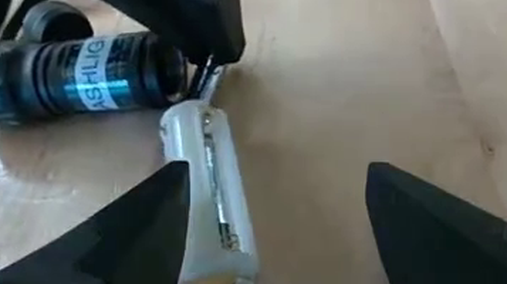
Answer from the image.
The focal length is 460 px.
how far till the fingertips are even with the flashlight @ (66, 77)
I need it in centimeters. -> 4.7 centimeters
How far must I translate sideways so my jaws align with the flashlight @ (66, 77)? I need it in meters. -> Left by 0.065 meters
